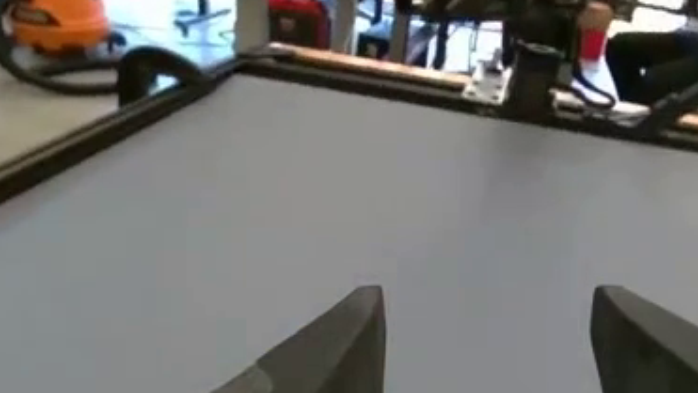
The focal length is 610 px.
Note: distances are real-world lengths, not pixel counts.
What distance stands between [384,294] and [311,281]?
0.144 ft

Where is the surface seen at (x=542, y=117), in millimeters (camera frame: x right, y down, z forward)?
(220, -90, 669)

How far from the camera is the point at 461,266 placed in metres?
0.39

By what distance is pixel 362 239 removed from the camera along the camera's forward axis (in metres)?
0.41

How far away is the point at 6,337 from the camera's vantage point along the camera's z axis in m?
0.31

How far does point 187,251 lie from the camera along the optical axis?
1.269 feet

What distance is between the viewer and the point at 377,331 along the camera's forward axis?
9.3 cm

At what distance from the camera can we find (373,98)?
2.358ft

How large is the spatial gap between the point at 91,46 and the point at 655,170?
2792 millimetres

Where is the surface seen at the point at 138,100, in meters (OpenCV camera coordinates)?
(-0.215, -0.099, 0.668)

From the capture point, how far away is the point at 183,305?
334 mm

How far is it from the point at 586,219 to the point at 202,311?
0.29 metres

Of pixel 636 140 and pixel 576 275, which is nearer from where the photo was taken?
pixel 576 275

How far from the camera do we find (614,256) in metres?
0.41

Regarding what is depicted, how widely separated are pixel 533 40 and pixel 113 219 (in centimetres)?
45.8

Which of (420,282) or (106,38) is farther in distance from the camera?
(106,38)

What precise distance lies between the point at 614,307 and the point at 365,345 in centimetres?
3.9

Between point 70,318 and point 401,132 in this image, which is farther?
point 401,132

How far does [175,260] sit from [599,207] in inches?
12.79

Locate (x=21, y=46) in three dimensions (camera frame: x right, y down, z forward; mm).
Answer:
(-1439, -668, 2931)

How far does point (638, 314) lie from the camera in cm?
8.5

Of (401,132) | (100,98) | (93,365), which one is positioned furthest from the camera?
(100,98)

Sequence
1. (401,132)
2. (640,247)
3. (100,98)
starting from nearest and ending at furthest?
(640,247), (401,132), (100,98)
